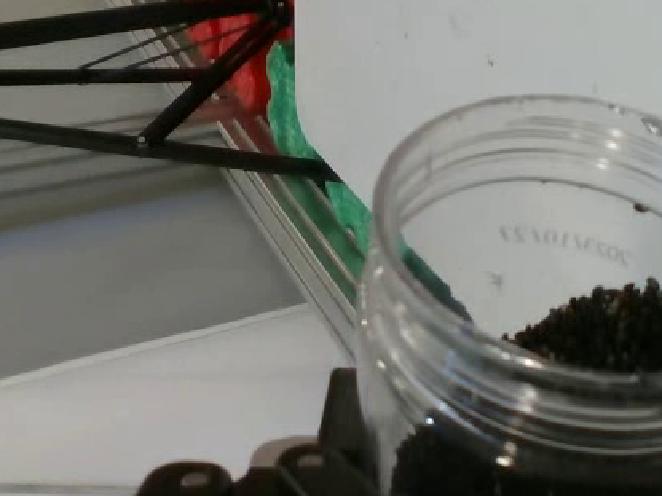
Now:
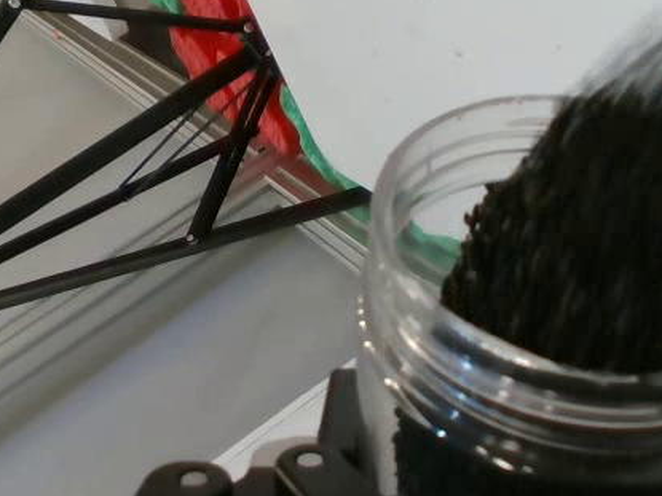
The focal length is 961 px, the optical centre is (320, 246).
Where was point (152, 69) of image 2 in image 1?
out of view
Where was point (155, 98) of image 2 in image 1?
[131, 2]
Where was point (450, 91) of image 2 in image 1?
[464, 96]
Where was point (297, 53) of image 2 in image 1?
[321, 10]
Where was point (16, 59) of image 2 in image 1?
out of view
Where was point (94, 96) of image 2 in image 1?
out of view
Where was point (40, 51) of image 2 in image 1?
out of view
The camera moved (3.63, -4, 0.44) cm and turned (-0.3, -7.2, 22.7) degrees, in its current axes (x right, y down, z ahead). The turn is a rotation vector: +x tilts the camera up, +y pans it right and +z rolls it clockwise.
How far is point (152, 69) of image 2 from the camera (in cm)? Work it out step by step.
Match in image 1: out of view, so can't triangulate
Depth by eye ≈ 159.3 cm
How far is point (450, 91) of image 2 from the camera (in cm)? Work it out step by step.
Match in image 1: (464, 96)
Lens distortion: small
Without the rotation = (464, 96) rotated by (0.3, 7.2, -22.7) degrees = (515, 18)
Disparity in y = 18 - 91 = -73 px
Pixels from centre = 18 - 246 = -228 px
Depth = (focal length * move down - pixels from centre * move ahead) / disparity = (961 * (-4) - (-228) * 0.44) / (-73) = (-3844 - (-100.32)) / (-73) = -3743.68 / (-73) = 51.3 cm
